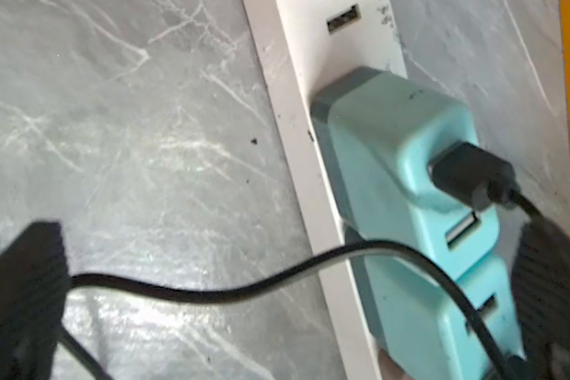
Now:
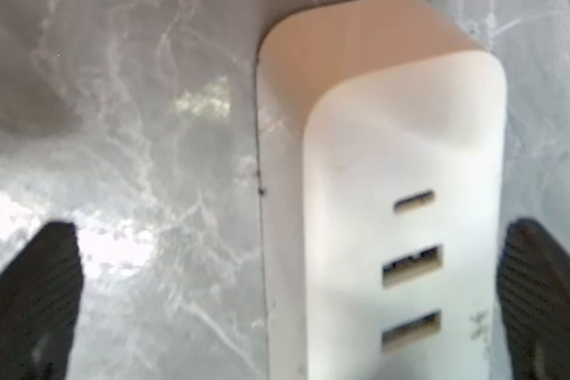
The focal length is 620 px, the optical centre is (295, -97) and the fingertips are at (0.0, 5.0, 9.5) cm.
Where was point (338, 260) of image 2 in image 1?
out of view
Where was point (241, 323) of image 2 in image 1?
[245, 87]
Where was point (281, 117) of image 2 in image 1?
out of view
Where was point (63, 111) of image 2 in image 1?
out of view
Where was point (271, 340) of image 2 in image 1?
[264, 84]
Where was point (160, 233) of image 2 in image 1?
[181, 27]
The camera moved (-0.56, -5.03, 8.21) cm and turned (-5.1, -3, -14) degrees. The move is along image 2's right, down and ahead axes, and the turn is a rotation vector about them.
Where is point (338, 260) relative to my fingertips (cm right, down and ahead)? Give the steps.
Match in image 1: out of view, so can't triangulate
Estimated depth ≈ 10.4 cm
Right of the camera ≈ 0.7 cm
Down from the camera ≈ 5.6 cm
From the fingertips = (right, down, depth) - fingertips = (0.7, 5.6, 10.4) - (0.0, 5.0, 9.5) = (0.7, 0.6, 0.9) cm
Between the fingers? maybe
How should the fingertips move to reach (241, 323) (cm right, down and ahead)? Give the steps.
Match in image 1: (245, 87)
Lens distortion: small
With the camera's turn undone = (245, 87) rotated by (5.1, 3, 14) degrees = (243, 15)
Shift in y = 15 - 323 = -308 px
Pixels from centre = 15 - (-97) = 112 px
Depth = (focal length × move down - pixels from centre × move ahead) / shift = (620 × (-5.03) - 112 × 8.21) / (-308) = (-3118.6 - 919.52) / (-308) = -4038.12 / (-308) = 13.1 cm
Right of the camera ≈ -1.1 cm
Down from the camera ≈ 8.3 cm
From the fingertips = (right, down, depth) - fingertips = (-1.1, 8.3, 13.1) - (0.0, 5.0, 9.5) = (-1.1, 3.3, 3.6) cm
Between the fingers? no
